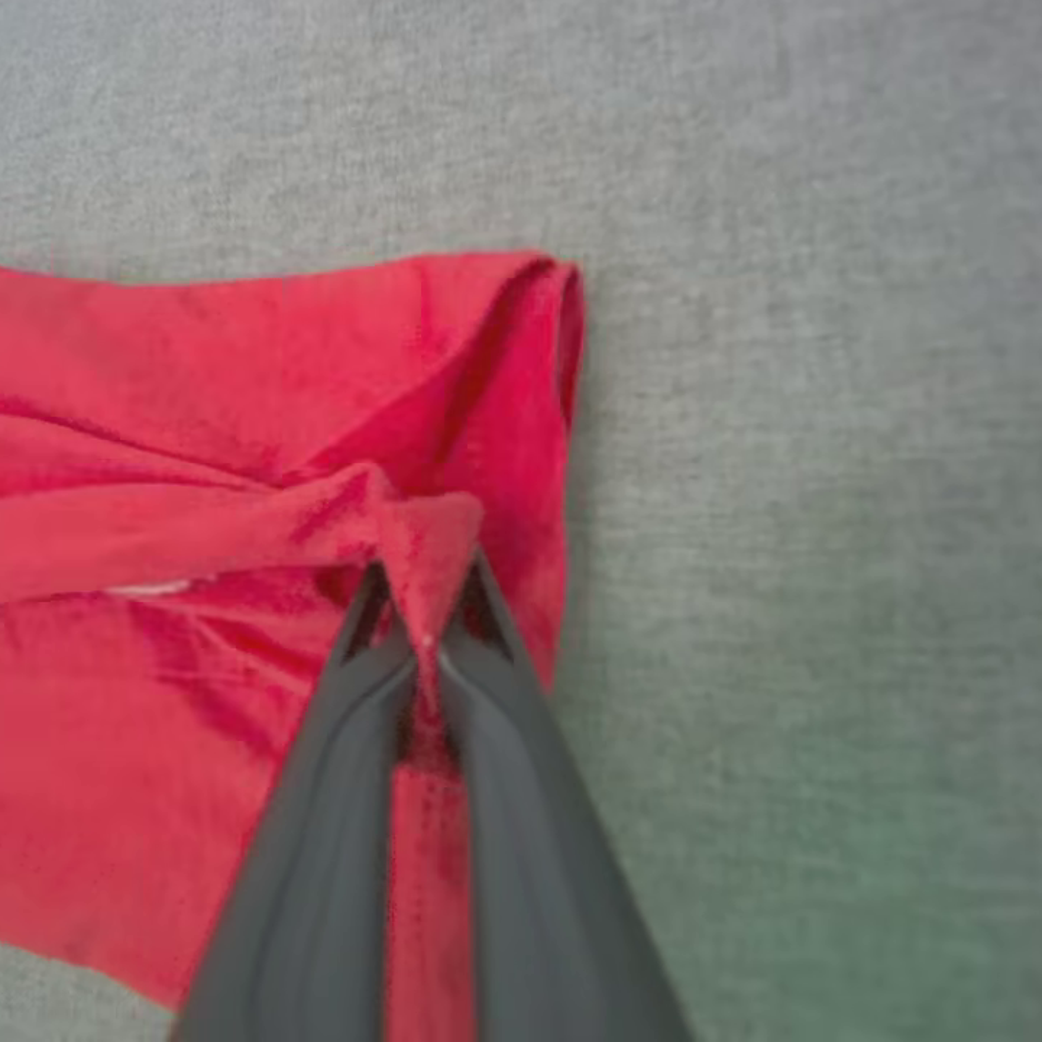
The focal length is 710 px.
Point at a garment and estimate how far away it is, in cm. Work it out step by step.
Position in the image: (2, 579)
Opposite edges: (39, 275), (39, 954)
Size in the image = 954 - 275 = 679 px
Physical size: about 14.9 cm
Depth = focal length * physical size / size in the image = 710 * 14.9 / 679 = 15.6 cm
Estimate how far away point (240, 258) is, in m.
0.147
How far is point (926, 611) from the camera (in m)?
0.095
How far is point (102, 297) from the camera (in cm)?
15.4
